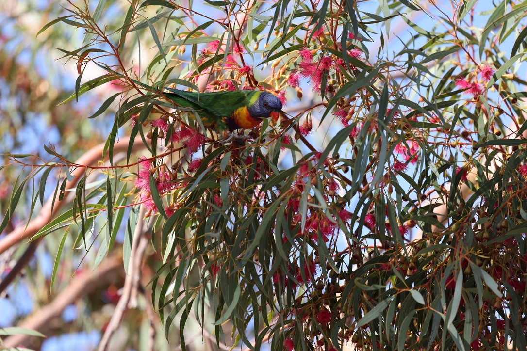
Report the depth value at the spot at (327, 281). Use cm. It's roughly 118.8 cm from the lens.
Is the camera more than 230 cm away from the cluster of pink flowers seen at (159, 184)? Nope
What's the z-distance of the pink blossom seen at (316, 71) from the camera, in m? The camera is 1.209 m from the pink blossom seen at (316, 71).
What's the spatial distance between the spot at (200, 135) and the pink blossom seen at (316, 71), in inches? My estimate is 7.6 in.
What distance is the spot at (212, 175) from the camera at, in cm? About 115.7 cm.
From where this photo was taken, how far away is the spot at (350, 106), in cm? Estimated at 120.8 cm.
